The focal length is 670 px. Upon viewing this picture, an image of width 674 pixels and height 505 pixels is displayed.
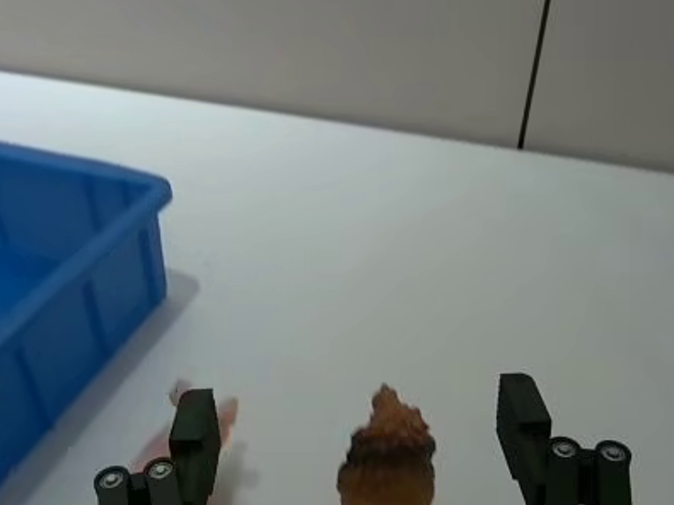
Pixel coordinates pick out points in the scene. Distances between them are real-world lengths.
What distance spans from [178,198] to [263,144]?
0.327ft

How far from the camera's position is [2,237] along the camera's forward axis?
41.4cm

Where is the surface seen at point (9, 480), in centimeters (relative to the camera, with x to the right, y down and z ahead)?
(-14.0, 9.7, 28.8)

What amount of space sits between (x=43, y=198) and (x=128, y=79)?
0.897 ft

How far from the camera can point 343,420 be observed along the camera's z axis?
320 millimetres

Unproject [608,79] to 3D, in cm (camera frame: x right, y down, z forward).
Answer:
(20.2, -12.9, 49.4)

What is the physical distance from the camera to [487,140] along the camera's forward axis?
553 mm

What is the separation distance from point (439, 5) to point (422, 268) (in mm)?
217

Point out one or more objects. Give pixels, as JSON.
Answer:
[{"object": "brown animal doll", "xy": [388, 475]}]

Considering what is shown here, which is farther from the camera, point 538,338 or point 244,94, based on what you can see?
point 244,94

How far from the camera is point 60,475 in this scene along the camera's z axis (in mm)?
292

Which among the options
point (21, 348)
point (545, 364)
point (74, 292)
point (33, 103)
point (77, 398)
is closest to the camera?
point (21, 348)

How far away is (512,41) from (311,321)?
0.908ft

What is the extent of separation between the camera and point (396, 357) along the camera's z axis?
1.162ft

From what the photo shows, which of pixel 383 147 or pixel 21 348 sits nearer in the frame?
pixel 21 348

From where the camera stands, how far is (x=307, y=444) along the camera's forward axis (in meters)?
0.309

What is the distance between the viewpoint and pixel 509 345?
363 millimetres

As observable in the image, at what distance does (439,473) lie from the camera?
297mm
